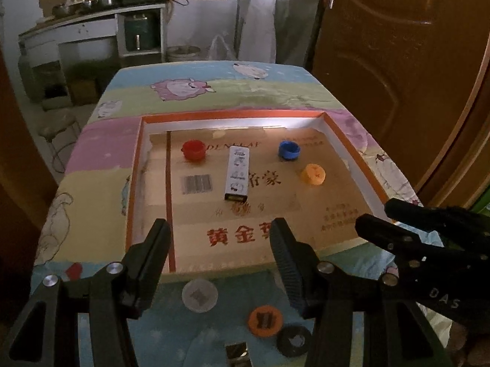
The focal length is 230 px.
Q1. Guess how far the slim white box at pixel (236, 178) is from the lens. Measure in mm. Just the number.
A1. 259

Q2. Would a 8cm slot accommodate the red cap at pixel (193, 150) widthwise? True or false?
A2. true

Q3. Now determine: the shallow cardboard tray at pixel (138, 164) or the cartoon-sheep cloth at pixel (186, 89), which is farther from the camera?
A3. cartoon-sheep cloth

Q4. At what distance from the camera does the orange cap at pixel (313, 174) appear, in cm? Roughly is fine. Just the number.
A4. 27

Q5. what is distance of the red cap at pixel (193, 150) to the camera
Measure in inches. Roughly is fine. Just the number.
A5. 11

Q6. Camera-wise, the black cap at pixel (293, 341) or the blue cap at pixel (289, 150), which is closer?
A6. black cap

